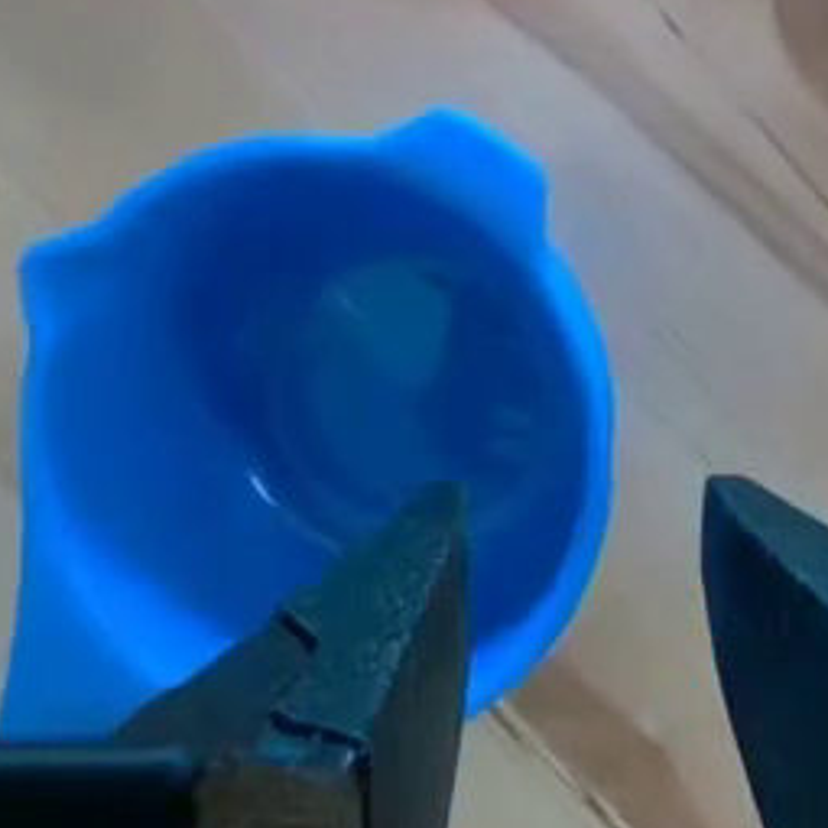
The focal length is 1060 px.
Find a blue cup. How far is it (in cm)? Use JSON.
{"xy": [316, 475], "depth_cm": 17.3}
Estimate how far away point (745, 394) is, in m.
0.162
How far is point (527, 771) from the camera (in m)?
0.177
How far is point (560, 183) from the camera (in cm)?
16.5
